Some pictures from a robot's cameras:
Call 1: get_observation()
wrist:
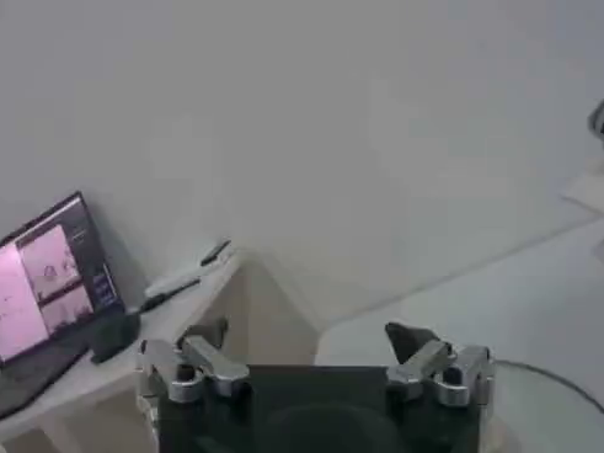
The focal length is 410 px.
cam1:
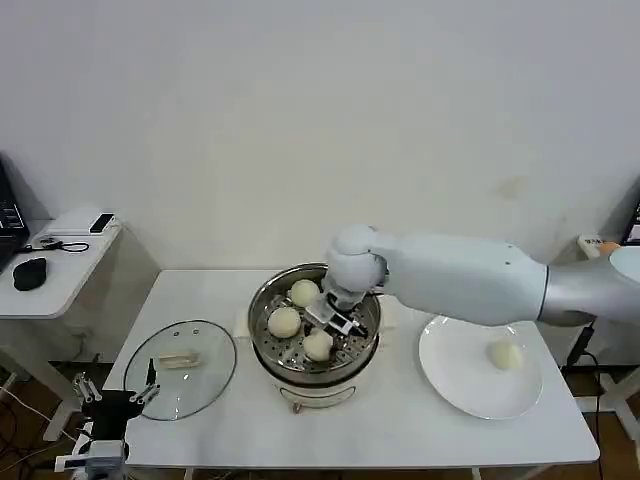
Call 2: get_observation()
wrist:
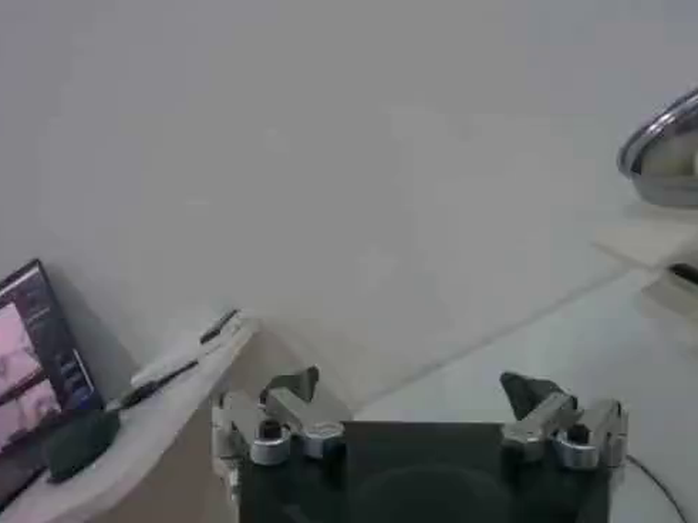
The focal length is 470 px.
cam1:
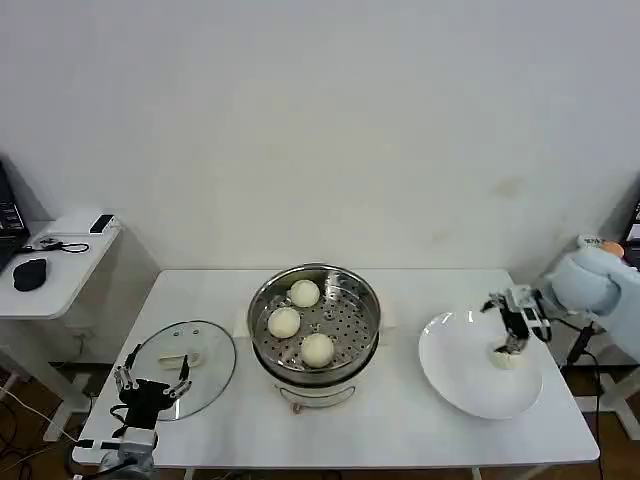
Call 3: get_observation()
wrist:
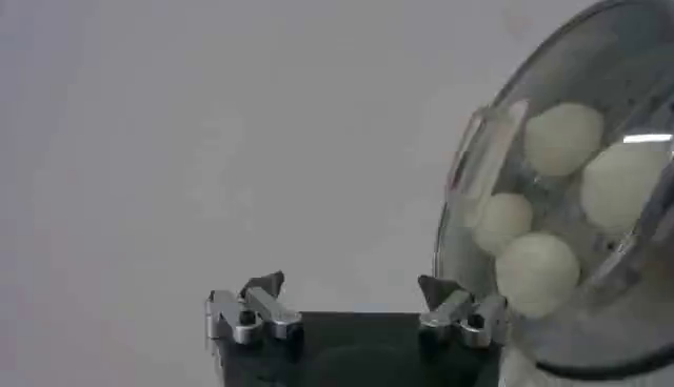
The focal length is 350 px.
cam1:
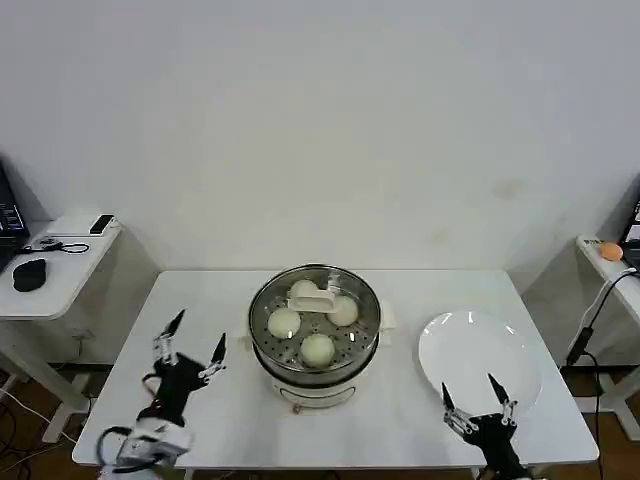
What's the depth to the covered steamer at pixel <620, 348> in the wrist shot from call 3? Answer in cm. 21.5
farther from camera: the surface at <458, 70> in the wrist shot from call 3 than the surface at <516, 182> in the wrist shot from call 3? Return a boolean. true
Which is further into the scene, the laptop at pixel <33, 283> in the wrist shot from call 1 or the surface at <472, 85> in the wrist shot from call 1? laptop at pixel <33, 283> in the wrist shot from call 1
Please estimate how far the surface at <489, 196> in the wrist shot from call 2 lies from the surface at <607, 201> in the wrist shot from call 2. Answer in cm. 15.5
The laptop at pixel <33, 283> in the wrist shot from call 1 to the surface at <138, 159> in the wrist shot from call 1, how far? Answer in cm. 37.1
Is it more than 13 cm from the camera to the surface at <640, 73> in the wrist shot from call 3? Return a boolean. true
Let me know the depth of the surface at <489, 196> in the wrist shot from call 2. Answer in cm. 62.4
